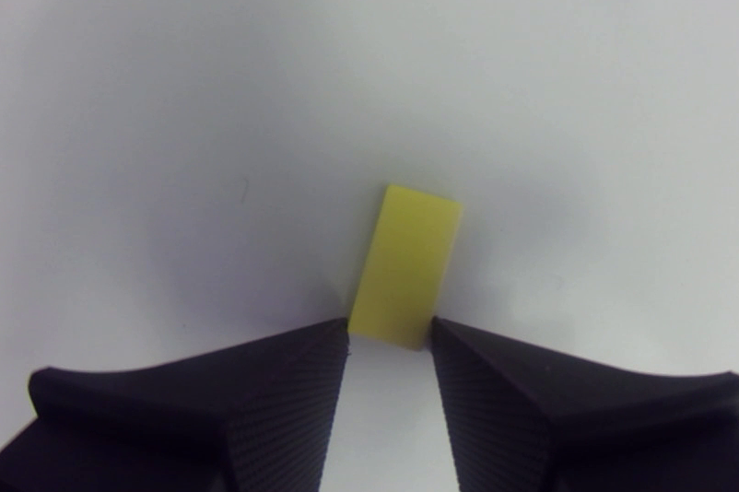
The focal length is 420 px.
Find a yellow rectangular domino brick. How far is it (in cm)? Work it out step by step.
Pixel: (417, 223)
Edges: (384, 341), (425, 193)
Size in the image = sqrt((425 - 384)^2 + (341 - 193)^2) = 154 px
True size ≈ 4.4 cm
Distance = focal length * true size / size in the image = 420 * 4.4 / 154 = 12.0 cm
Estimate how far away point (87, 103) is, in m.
0.12
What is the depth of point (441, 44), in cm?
12.0
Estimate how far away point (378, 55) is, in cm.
12.0
